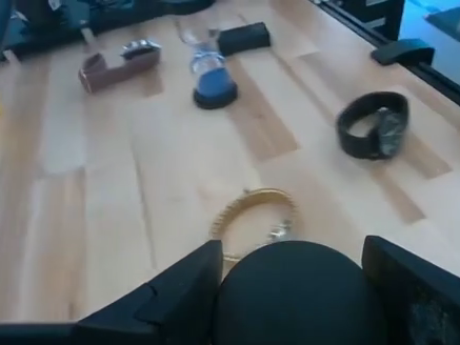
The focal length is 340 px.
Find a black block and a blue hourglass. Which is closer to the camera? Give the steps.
Black block: at (241, 39), depth ≈ 39.8 cm
Blue hourglass: at (211, 78), depth ≈ 32.1 cm
Comparison: 32.1 < 39.8
Answer: blue hourglass
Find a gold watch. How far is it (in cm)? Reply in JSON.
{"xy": [255, 215], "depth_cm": 24.2}
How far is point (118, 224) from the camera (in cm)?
25.1
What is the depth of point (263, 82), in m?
0.354
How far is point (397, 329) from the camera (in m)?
0.084
